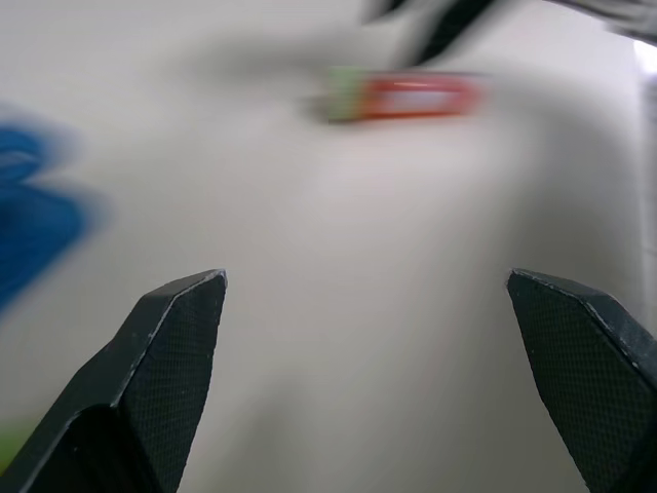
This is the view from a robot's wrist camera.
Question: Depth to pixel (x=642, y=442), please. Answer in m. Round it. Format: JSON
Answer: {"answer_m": 0.06}

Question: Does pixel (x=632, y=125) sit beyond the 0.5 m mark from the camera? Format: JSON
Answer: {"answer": false}

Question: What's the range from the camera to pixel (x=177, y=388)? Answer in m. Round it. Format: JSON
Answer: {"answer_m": 0.07}

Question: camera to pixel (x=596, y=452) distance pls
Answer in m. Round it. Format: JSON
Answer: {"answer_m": 0.07}

